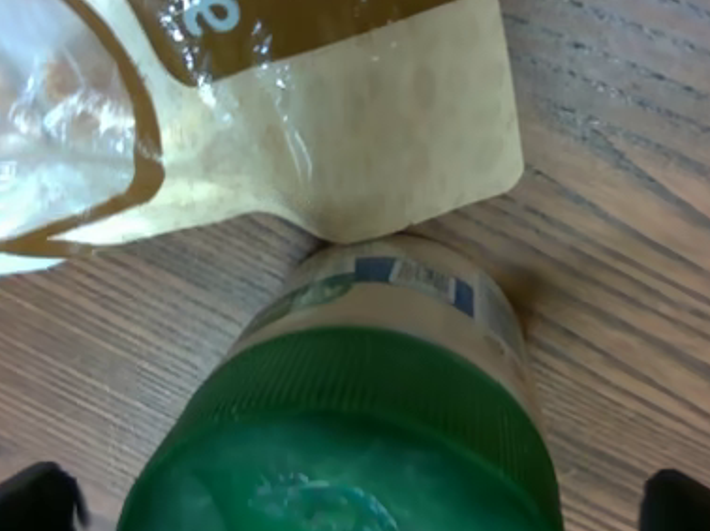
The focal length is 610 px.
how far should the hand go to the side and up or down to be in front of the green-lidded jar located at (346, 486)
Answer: Left by 3 millimetres / up by 15 millimetres.
